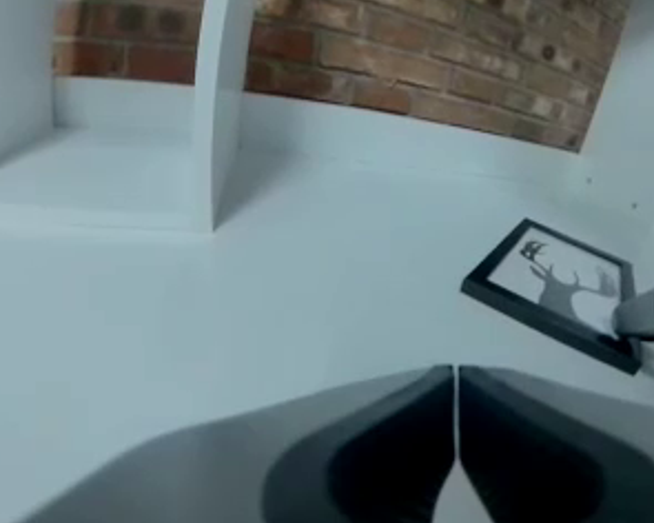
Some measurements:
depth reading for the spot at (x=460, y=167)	53 cm
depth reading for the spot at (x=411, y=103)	55 cm
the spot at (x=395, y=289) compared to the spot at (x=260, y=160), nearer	the spot at (x=395, y=289)
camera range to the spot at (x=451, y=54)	50 cm
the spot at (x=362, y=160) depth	51 cm
